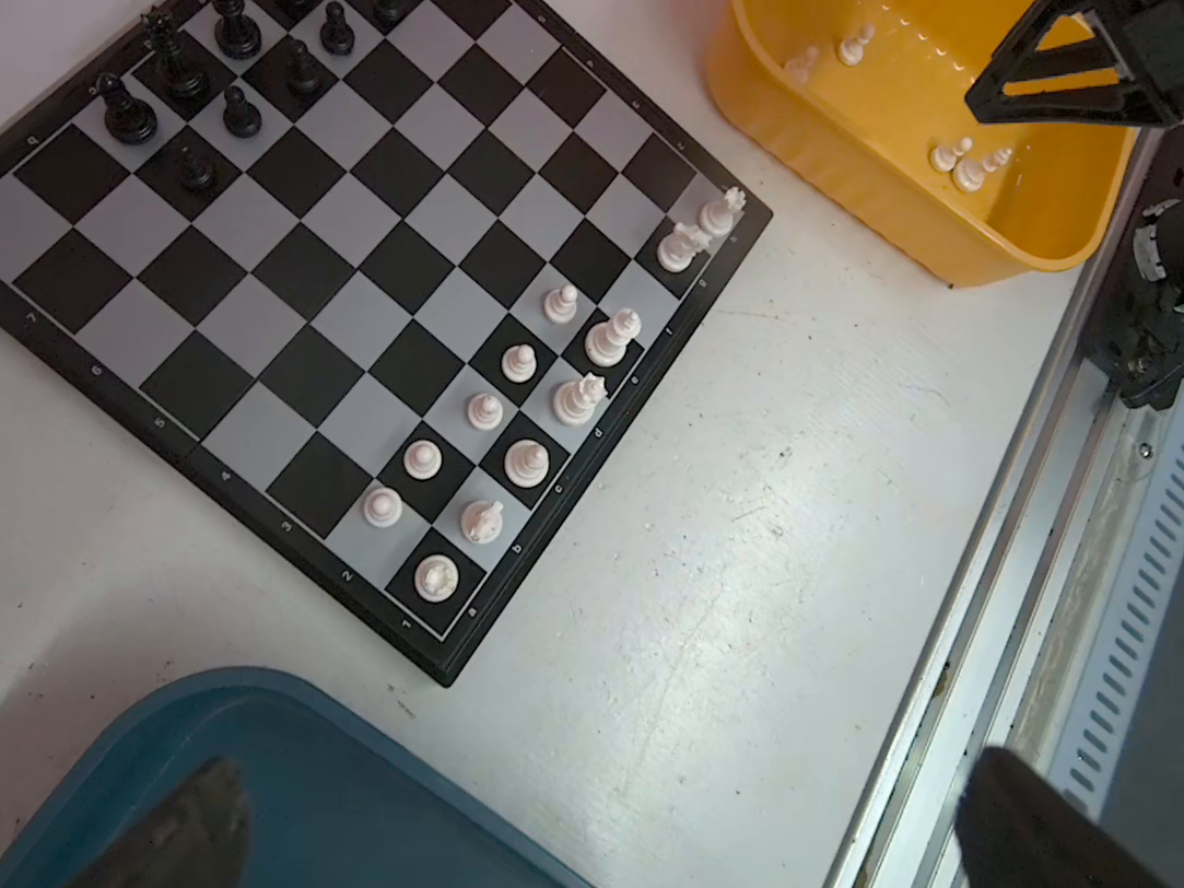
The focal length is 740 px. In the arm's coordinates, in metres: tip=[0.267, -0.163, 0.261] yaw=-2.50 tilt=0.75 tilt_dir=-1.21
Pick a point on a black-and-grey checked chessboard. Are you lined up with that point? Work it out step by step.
Black-and-grey checked chessboard: pixel (284, 319)
Going straight down, the gripper lands at: (452, 651)
Gap right in the image ≈ -0.078 m
Gap up in the image ≈ 0.132 m
Image right, in the arm's axes = (cos(yaw), sin(yaw)) = (cos(-2.50), sin(-2.50)) = (-0.801, -0.598)
Image up, in the arm's axes = (-sin(yaw), cos(yaw)) = (0.598, -0.801)
Move = gap right × image right + gap up × image up = -0.078 × (-0.801, -0.598) + 0.132 × (0.598, -0.801) = (0.141, -0.059) m
New position = tip + move = (0.267, -0.163) + (0.141, -0.059) = (0.408, -0.222) m
Length of the move = √(0.141² + (-0.059)²) = 0.153 m
Lined up (within 0.02 m)? 0.153 ≥ 0.02, so no
